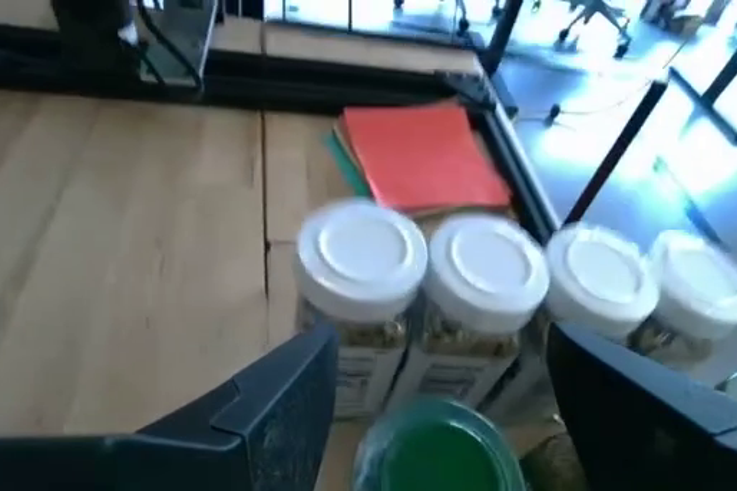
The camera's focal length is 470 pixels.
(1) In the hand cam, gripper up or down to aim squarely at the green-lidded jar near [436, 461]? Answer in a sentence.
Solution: Move the hand down.
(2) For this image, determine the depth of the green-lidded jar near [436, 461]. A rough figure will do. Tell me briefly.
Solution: 12 cm or so.
